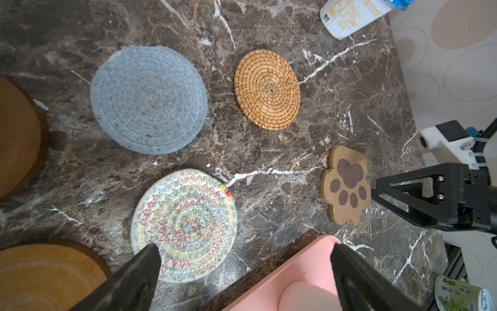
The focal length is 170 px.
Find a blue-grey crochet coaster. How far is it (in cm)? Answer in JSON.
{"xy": [148, 99], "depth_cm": 17.5}
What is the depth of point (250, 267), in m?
0.215
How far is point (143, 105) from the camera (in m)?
0.173
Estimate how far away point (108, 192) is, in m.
0.162
